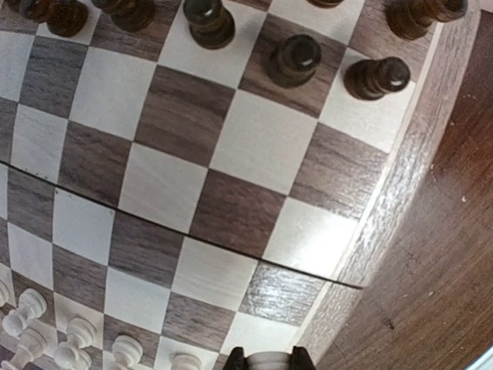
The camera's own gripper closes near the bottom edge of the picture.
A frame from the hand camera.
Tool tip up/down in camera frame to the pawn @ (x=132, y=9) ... up
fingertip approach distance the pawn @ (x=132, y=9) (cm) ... 3.1
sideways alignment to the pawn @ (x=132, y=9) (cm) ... left: 4.5
